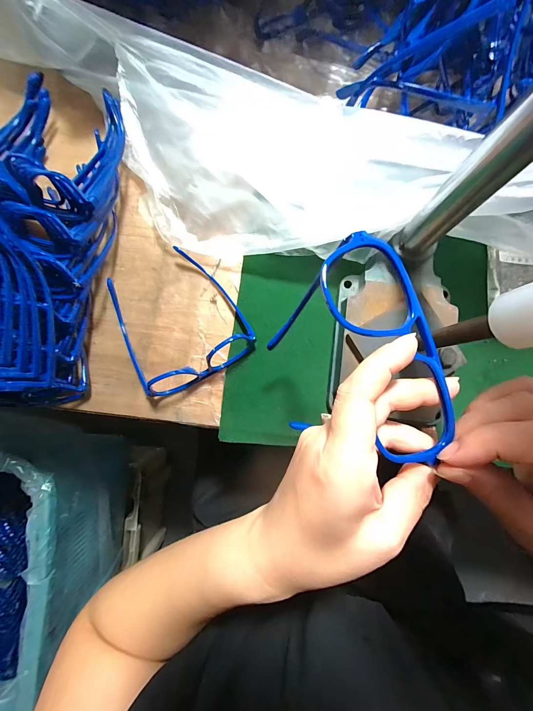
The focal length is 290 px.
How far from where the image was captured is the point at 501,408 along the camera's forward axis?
0.14 meters

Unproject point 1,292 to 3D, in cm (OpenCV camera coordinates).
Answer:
(-23.2, -5.5, 25.6)

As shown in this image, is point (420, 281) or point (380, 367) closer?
point (380, 367)

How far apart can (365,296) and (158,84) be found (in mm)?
284

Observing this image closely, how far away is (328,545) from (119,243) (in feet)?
1.14

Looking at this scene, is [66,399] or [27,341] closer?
[27,341]

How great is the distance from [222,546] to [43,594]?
43.5 centimetres

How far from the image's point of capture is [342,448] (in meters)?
0.13

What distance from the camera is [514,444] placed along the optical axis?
0.12 meters

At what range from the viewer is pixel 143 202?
333 millimetres

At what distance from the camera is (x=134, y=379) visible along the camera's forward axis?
12.64 inches

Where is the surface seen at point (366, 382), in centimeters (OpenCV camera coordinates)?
(4.4, 1.2, 12.9)

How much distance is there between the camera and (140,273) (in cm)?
32.7

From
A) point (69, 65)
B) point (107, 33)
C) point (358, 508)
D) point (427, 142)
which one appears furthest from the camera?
point (69, 65)

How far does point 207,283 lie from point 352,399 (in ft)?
0.80

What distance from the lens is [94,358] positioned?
1.054 feet

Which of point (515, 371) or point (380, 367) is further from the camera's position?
point (515, 371)

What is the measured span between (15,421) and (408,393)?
1.842 ft

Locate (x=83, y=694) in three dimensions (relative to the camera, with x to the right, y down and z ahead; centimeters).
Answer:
(-11.4, 21.1, 18.2)

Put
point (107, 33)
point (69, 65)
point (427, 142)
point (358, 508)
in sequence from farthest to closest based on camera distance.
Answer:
point (69, 65) > point (107, 33) > point (427, 142) > point (358, 508)

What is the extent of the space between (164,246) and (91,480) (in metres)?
0.46

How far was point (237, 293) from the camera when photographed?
1.057 ft

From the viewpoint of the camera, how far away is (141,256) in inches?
12.94
